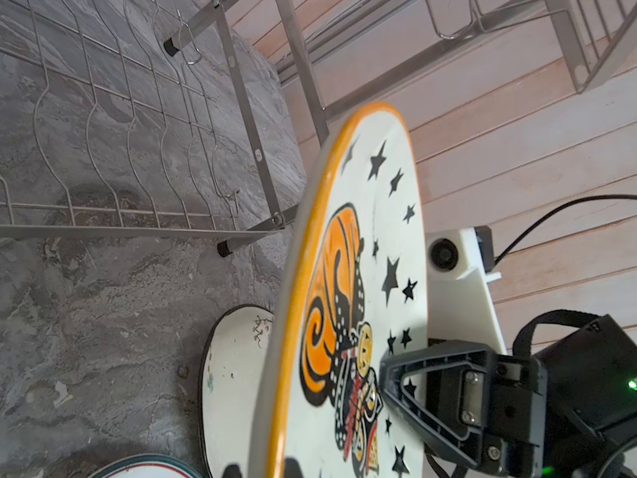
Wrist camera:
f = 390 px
1. I want the one farther from the camera, the black-starred plate located at column 355, row 240 or the spot at pixel column 2, row 39. Answer in a sentence.
That would be the spot at pixel column 2, row 39.
2. Now find how far the spot at pixel column 10, row 333 is from the black-starred plate located at column 355, row 240. [mm] Tell me briefly.
Straight line: 201 millimetres.
3. Determine the distance from the spot at pixel column 479, row 299 to the spot at pixel column 41, row 442. [mm] Answer in a sentence.
My estimate is 281 millimetres.
